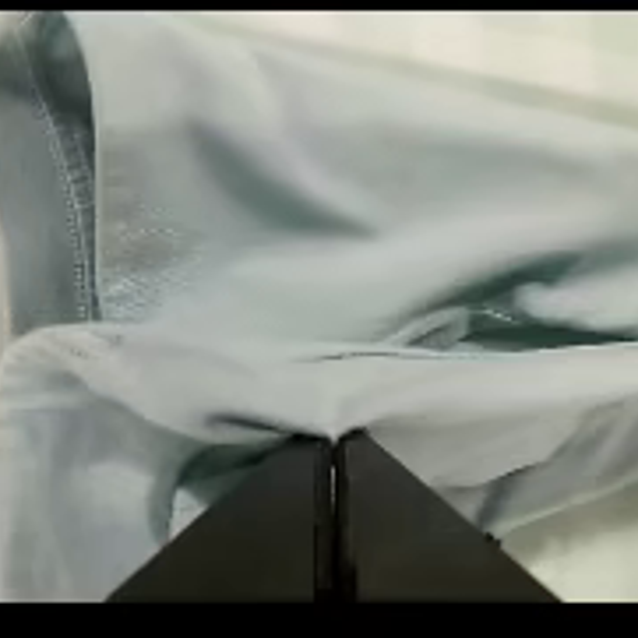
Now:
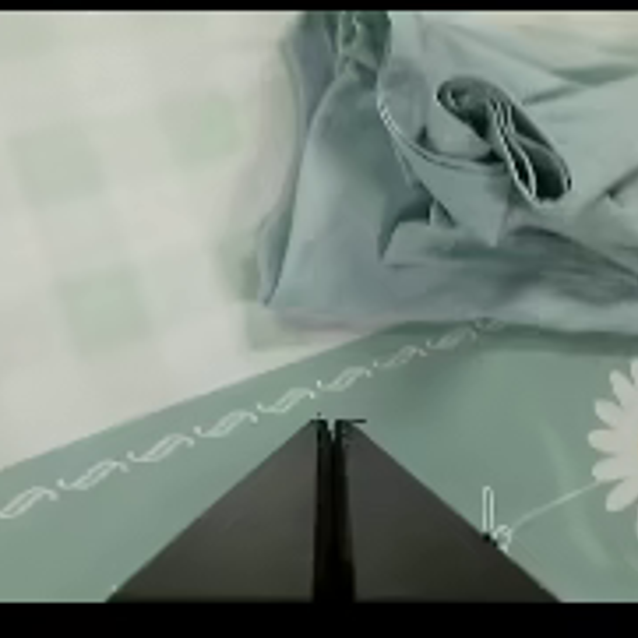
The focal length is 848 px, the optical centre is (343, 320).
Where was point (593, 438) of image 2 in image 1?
out of view
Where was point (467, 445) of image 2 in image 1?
out of view
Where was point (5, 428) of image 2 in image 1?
out of view
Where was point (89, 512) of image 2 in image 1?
out of view
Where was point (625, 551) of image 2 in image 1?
out of view
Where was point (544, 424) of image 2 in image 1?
out of view
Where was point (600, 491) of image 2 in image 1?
out of view
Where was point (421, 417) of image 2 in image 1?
out of view
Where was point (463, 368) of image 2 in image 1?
out of view
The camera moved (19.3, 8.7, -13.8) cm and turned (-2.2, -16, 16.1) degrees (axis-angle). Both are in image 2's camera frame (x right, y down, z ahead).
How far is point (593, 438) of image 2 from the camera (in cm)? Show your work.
Match in image 1: out of view, so can't triangulate
Depth ≈ 50.6 cm
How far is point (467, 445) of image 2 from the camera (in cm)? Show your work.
Match in image 1: out of view, so can't triangulate
Depth ≈ 47.3 cm
